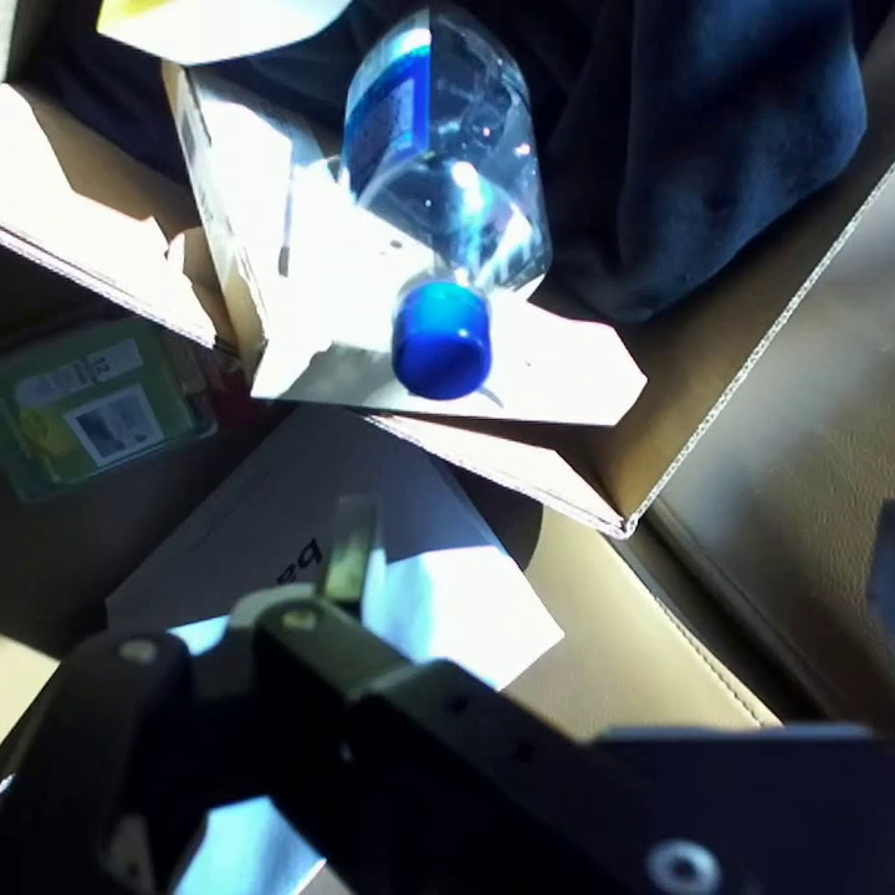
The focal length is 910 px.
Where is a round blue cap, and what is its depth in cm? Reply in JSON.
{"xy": [444, 321], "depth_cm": 25.7}
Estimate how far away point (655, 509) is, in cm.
40.4
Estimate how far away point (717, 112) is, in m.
0.305
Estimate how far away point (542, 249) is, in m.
0.339
